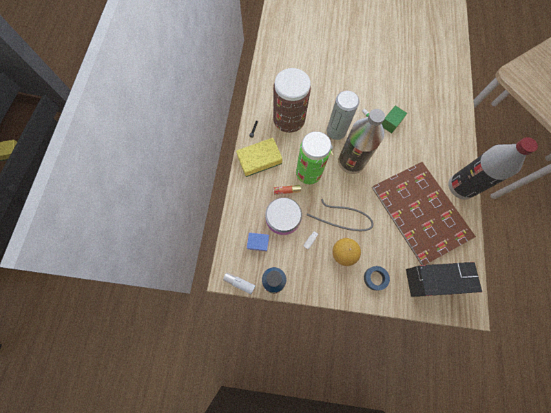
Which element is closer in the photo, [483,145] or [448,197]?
[448,197]

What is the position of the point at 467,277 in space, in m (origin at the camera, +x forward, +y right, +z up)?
(0.629, 0.392, -0.146)

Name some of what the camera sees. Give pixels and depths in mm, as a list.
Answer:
- sponge (259, 157): 752 mm
- can (283, 215): 703 mm
- bottle (490, 168): 626 mm

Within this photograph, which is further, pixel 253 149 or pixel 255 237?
pixel 253 149

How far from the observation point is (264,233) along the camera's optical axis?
72.5cm

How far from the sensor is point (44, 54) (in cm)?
172.0

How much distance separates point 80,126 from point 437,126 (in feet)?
2.692

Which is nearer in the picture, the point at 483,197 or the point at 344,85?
the point at 344,85

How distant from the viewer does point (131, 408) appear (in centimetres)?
120.2

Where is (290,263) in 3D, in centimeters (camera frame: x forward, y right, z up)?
(70.4, 3.4, -13.2)

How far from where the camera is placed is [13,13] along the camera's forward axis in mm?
1809

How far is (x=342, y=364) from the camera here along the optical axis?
1257mm

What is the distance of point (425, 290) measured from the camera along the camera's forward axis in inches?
24.42

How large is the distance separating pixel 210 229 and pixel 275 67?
0.803m

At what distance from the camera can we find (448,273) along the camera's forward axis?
2.071 feet

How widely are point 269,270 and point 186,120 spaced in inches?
25.26

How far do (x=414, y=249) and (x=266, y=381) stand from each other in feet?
2.883

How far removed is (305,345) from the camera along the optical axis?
127.7cm
